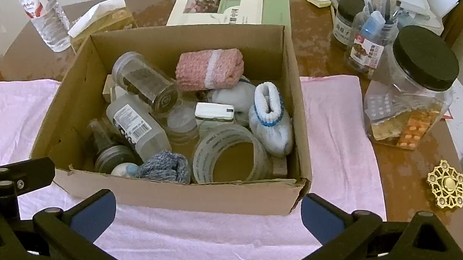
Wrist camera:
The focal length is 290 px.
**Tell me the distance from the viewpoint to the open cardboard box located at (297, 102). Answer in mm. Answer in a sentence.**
The estimated depth of the open cardboard box located at (297, 102) from the camera is 285 millimetres.

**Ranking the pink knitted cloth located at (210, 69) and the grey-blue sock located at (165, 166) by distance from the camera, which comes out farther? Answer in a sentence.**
Out of the pink knitted cloth located at (210, 69) and the grey-blue sock located at (165, 166), the one further from the camera is the pink knitted cloth.

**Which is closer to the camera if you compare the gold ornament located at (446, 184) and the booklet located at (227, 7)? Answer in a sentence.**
Between the gold ornament located at (446, 184) and the booklet located at (227, 7), the one closer to the camera is the gold ornament.

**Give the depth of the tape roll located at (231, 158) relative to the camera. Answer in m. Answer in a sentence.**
The estimated depth of the tape roll located at (231, 158) from the camera is 0.366 metres.

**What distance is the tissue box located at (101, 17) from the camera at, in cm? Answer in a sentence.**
The tissue box located at (101, 17) has a depth from the camera of 50.3 centimetres.

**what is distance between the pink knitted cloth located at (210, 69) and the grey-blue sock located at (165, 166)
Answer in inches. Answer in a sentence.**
The vector from the pink knitted cloth located at (210, 69) to the grey-blue sock located at (165, 166) has a length of 5.5 inches.

